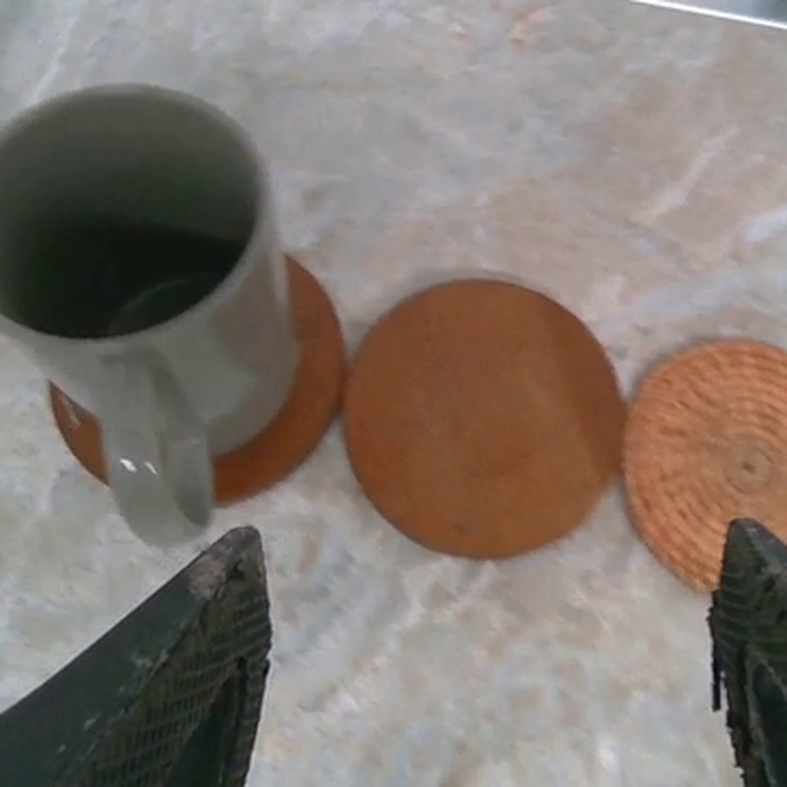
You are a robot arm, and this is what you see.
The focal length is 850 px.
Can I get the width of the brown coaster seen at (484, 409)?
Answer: 4 inches
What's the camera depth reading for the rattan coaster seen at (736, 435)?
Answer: 13 inches
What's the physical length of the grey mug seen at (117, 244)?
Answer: 5 inches
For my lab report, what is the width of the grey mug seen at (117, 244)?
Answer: 3 inches
